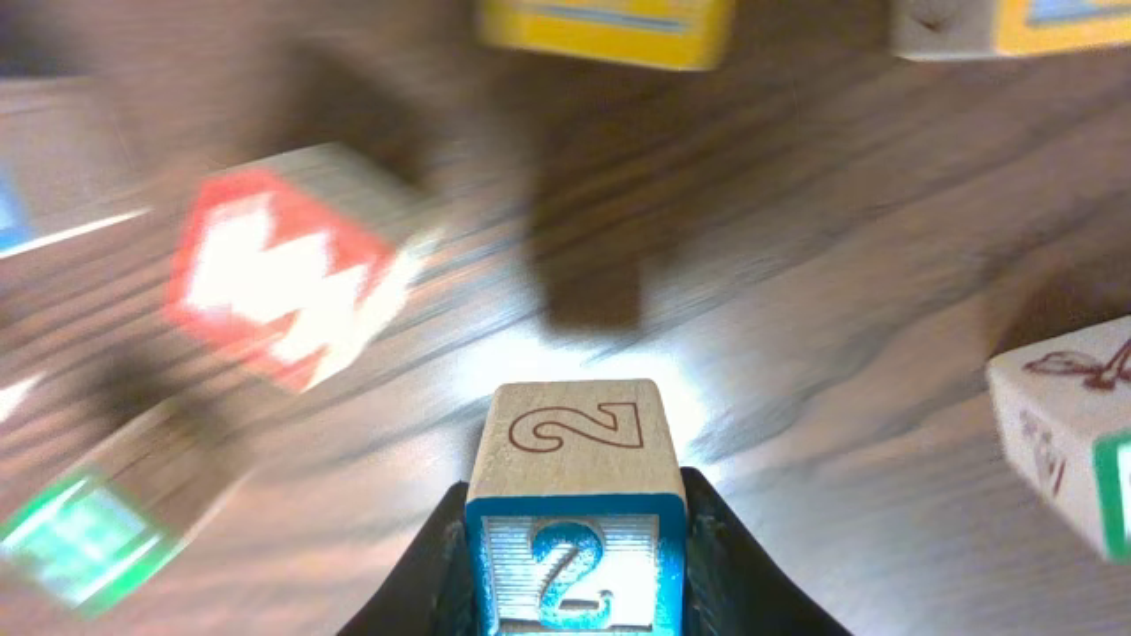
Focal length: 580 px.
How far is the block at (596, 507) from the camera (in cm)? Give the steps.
Physical size ≈ 2.9 cm
Endpoints: (467, 507), (686, 507)
Size in pixels = 686 − 467 = 219 px
Depth = focal length × physical size ÷ size in pixels = 580 × 2.9 ÷ 219 = 7.7 cm
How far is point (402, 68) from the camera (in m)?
0.11
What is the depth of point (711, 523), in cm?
7.4
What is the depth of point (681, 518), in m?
0.07
